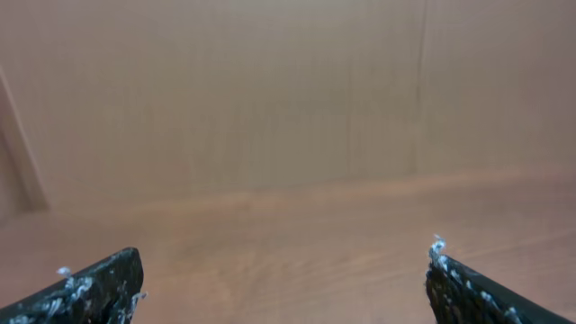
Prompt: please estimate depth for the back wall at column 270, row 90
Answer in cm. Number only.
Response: 58.7

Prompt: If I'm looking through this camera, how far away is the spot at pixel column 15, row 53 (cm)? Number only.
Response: 54.4

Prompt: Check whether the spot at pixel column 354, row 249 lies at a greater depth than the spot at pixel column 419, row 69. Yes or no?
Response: no

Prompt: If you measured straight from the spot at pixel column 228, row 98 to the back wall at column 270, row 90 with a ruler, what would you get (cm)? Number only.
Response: 8.7

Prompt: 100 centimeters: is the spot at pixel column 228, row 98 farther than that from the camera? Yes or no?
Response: no

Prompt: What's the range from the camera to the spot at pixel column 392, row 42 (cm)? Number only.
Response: 56.7

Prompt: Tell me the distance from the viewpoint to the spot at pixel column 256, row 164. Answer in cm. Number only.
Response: 63.8

